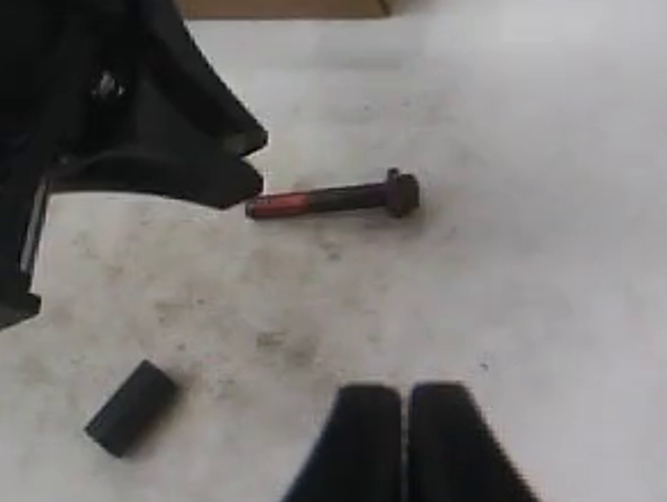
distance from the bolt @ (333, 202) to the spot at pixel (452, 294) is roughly 6.2 centimeters
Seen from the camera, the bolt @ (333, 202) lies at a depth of 45.2 centimeters.
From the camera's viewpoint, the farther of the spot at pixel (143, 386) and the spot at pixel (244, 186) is the spot at pixel (143, 386).
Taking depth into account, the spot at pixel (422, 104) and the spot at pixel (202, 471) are 17.2 centimeters apart.
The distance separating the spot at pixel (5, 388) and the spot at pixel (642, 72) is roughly 28.8 centimeters.
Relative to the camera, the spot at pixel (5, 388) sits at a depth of 47.0 centimeters.
